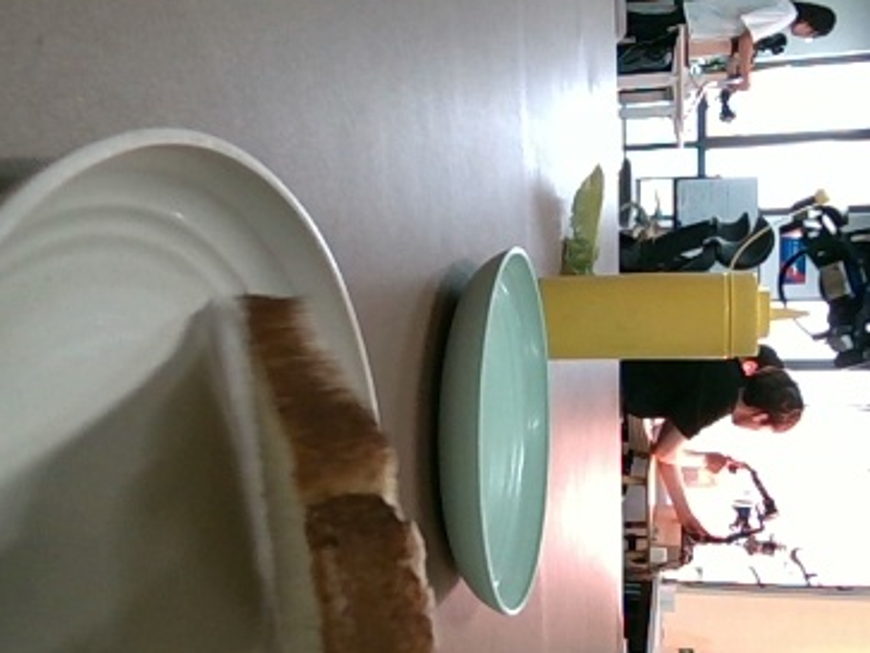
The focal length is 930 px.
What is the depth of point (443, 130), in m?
0.465
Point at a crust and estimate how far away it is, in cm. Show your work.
Pixel: (374, 651)
Endpoints: (321, 632), (431, 612)
Size in the image = √((431 - 321)² + (632 - 612)²) = 112 px
Physical size ≈ 1.7 cm
Depth = focal length × physical size / size in the image = 930 × 1.7 / 112 = 14.1 cm
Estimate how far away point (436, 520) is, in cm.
44.9
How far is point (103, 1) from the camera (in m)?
0.197
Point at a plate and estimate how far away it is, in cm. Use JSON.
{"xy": [48, 532], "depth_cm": 16.4}
